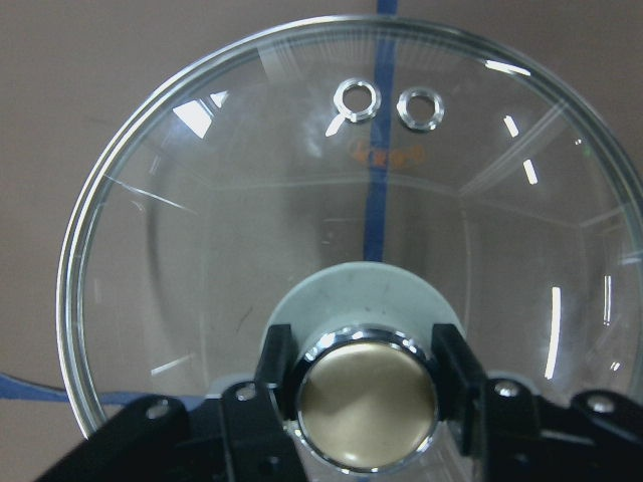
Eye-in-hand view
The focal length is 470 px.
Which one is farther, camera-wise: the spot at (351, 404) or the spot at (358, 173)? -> The spot at (358, 173)
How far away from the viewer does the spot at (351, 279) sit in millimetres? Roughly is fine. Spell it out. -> One hundred fifty-three millimetres
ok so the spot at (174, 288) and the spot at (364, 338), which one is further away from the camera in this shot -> The spot at (174, 288)
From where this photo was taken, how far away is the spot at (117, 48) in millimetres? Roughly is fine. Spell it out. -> Two hundred thirty-seven millimetres
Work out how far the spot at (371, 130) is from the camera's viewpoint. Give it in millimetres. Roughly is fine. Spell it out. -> Two hundred forty millimetres
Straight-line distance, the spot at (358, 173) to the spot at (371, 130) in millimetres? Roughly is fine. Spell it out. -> Twenty-three millimetres
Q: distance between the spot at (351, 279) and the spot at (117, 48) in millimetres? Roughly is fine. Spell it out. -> One hundred seventy-nine millimetres
